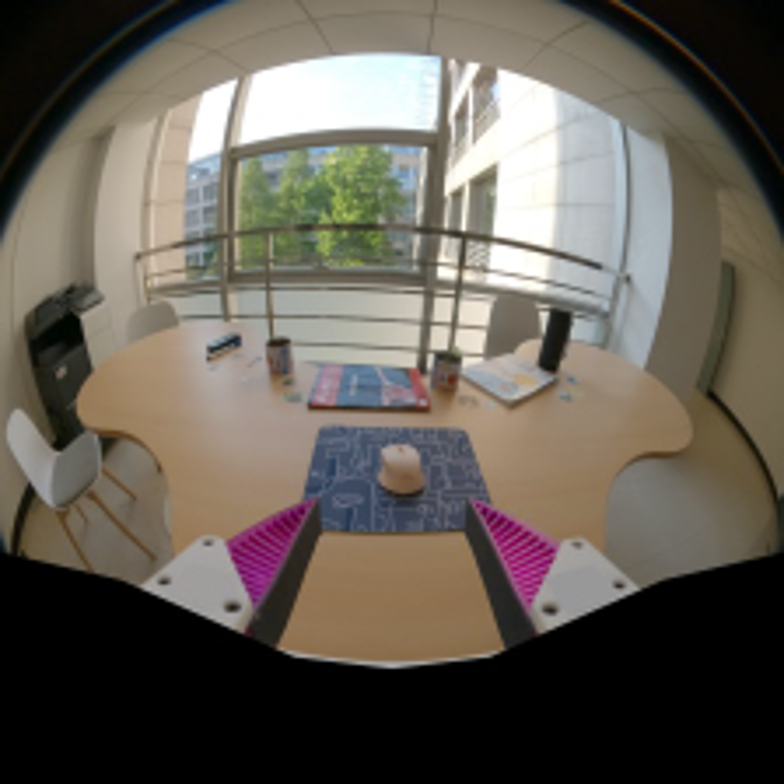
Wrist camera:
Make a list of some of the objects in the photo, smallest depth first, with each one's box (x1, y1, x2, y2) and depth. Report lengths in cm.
beige computer mouse: [378, 444, 427, 494], 48.0 cm
blue patterned mouse pad: [304, 427, 490, 532], 53.7 cm
pen cup: [430, 350, 462, 392], 74.2 cm
red and blue book: [308, 364, 430, 413], 75.7 cm
pen cup: [266, 336, 294, 374], 77.0 cm
open magazine: [462, 354, 556, 406], 83.6 cm
black cylindrical speaker: [539, 308, 574, 371], 86.6 cm
white chair: [126, 301, 178, 343], 133.4 cm
white chair: [483, 294, 539, 357], 161.9 cm

